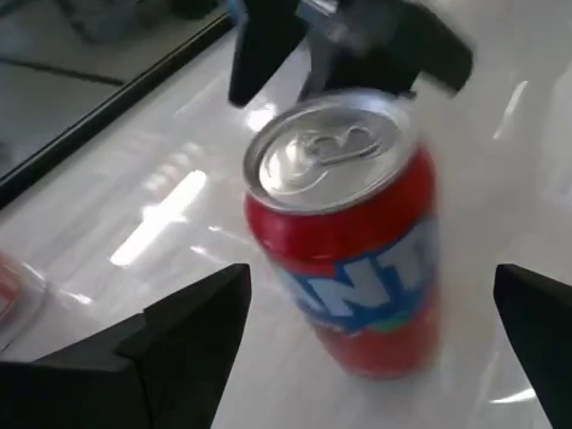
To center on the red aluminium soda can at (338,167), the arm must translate left.
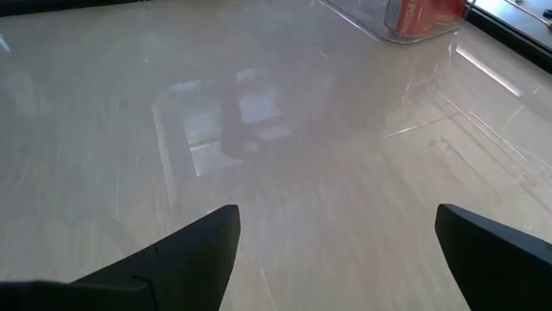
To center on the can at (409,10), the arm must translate right.
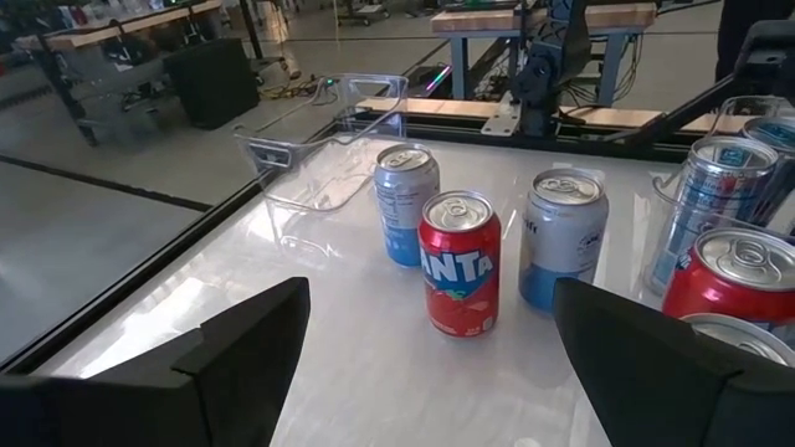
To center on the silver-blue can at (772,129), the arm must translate right.
